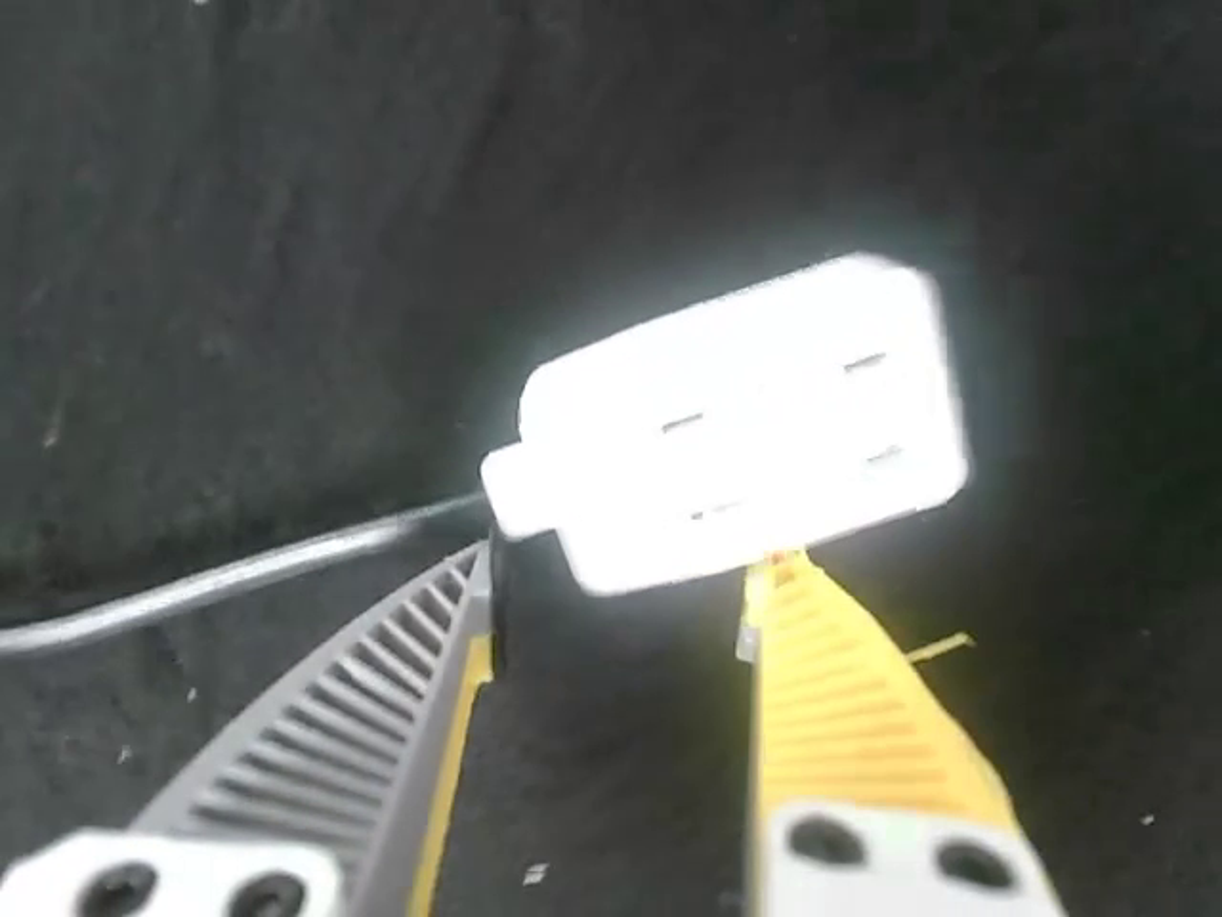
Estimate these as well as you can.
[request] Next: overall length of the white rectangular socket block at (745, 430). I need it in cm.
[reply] Around 5.8 cm
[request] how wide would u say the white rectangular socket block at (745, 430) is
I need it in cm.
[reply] Around 3.2 cm
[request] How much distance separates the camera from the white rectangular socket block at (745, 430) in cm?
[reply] Around 10.2 cm
